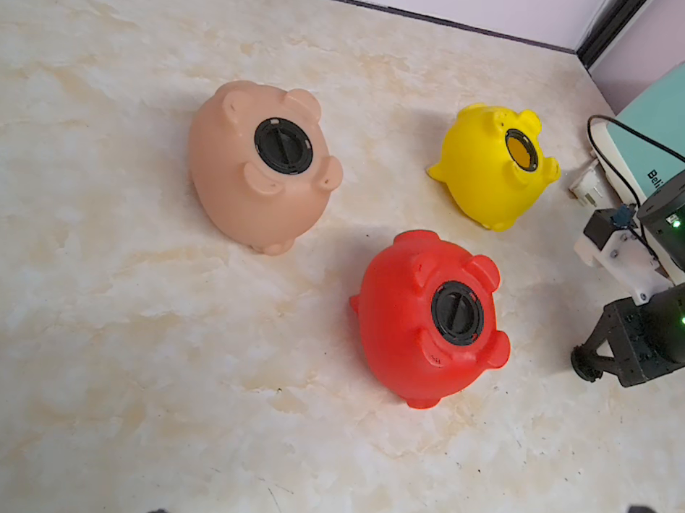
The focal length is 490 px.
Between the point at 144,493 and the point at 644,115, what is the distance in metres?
0.701

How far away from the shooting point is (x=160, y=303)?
1.203ft

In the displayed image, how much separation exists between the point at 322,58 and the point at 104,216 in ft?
1.015

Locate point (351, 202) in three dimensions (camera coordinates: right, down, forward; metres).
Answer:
(0.012, -0.049, 0.474)

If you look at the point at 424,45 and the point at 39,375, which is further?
the point at 424,45

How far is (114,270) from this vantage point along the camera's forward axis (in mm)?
369

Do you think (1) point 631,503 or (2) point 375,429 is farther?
(1) point 631,503

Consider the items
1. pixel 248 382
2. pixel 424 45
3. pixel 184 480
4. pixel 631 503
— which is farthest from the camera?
pixel 424 45

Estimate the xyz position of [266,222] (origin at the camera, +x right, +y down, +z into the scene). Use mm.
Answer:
(-52, -23, 357)

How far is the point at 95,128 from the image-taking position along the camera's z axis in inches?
16.70

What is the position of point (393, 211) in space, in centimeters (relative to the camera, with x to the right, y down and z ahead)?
(5.5, -4.3, 48.8)

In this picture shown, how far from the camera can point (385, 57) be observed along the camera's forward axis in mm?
619

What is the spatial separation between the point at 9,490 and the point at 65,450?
30 mm

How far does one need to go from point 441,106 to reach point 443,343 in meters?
0.377

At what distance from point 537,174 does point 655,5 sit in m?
0.624

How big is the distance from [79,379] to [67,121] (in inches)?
8.12

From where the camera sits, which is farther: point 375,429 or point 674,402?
point 674,402

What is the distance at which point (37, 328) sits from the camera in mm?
333

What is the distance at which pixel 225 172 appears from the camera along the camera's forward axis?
0.347 m

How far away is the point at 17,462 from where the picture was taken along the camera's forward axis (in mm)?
295

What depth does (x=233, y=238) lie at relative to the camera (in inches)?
15.19

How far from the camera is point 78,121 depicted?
1.386 feet

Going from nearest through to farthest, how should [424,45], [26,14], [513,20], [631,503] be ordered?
1. [631,503]
2. [26,14]
3. [424,45]
4. [513,20]
